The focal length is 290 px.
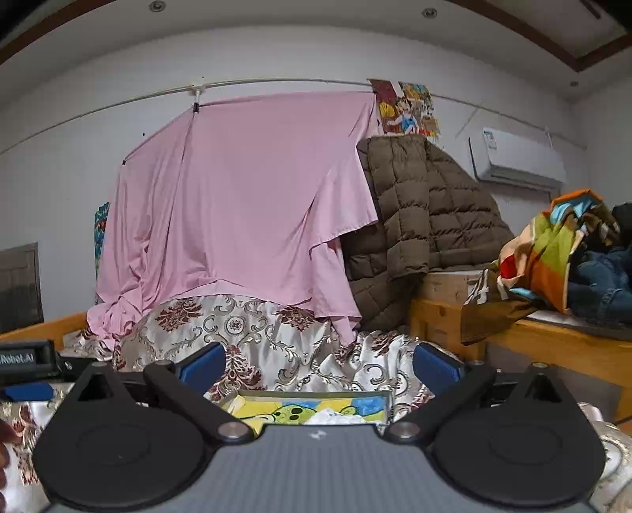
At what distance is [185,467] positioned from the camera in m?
0.040

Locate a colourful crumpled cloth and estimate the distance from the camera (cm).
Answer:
(553,252), 35.2 cm

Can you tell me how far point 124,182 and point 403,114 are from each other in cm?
144.5

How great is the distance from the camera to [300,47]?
1.288 m

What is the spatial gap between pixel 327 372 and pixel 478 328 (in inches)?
14.43

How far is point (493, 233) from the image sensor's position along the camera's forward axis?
79.6 centimetres

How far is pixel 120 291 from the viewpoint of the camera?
1.067 metres

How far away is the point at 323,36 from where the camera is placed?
4.303 feet

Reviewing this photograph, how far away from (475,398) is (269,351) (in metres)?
0.703

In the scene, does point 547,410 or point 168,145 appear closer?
point 547,410

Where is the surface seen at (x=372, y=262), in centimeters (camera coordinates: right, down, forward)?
(16.5, -3.7, 91.8)

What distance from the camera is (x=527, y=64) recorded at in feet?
4.809

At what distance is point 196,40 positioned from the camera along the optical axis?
1184 mm

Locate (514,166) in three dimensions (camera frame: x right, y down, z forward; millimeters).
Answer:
(1097, -608, 1309)

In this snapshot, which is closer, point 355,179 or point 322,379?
point 322,379

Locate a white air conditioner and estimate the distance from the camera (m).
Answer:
(518,157), 1.316 m

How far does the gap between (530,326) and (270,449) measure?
0.484 m

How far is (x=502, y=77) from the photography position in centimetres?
153.6

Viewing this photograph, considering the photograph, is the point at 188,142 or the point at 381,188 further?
the point at 188,142
